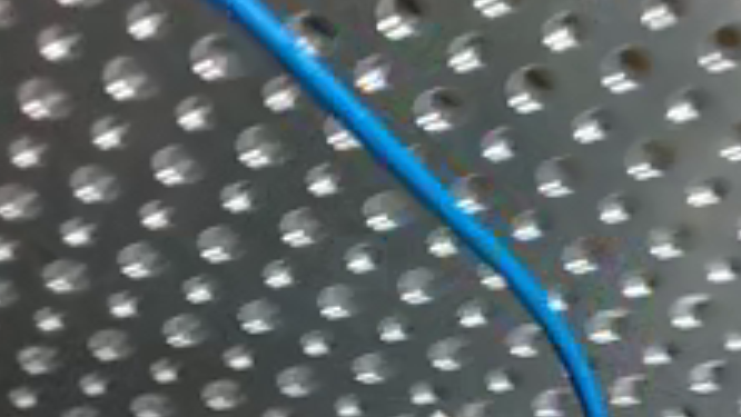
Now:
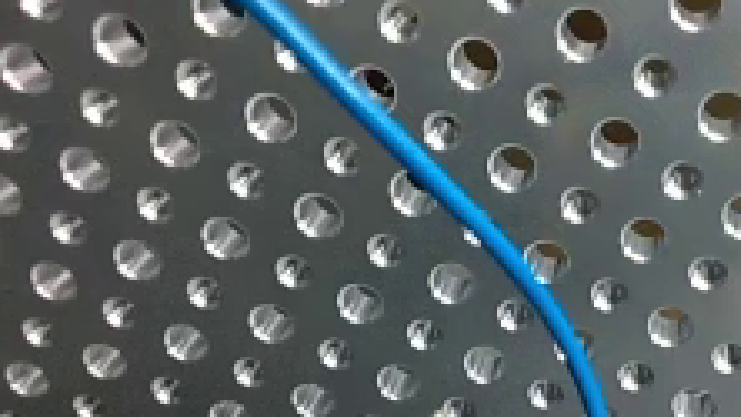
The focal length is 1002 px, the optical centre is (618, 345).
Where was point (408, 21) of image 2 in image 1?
out of view
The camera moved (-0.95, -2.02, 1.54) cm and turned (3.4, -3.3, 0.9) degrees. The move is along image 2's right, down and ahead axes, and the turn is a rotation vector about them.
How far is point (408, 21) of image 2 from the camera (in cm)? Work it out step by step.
Match in image 1: out of view, so can't triangulate
Depth by eye ~ 17.9 cm
